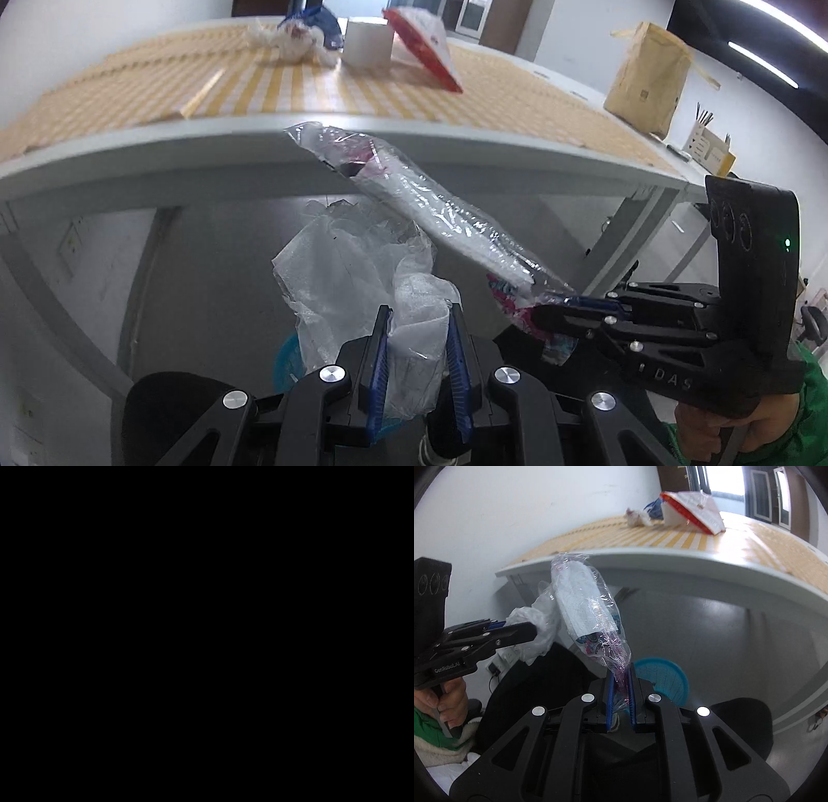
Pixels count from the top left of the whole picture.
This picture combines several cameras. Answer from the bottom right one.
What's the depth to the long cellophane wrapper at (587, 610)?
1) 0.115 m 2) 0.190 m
1) 0.115 m
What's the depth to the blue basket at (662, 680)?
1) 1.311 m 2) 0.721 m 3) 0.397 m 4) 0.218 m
2) 0.721 m
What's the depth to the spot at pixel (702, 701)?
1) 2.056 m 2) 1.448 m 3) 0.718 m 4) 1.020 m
3) 0.718 m
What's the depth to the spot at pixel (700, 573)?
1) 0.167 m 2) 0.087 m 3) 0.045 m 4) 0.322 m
1) 0.167 m
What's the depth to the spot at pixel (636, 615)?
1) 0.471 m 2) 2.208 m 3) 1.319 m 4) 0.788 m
3) 1.319 m
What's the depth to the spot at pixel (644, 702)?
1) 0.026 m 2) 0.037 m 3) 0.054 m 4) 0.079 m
4) 0.079 m
